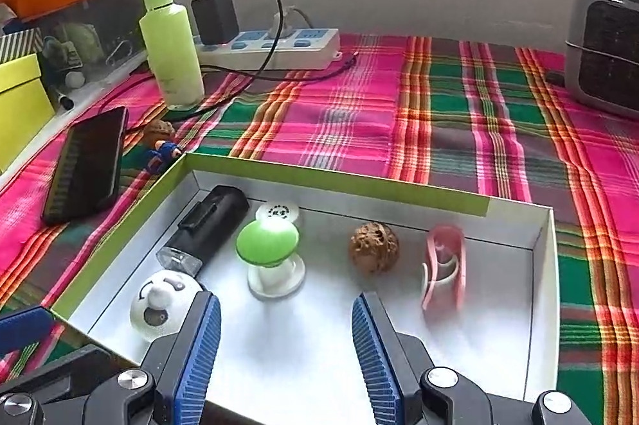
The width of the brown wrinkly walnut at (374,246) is 3 centimetres.
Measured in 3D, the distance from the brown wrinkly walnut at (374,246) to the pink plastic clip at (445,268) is 4 centimetres.
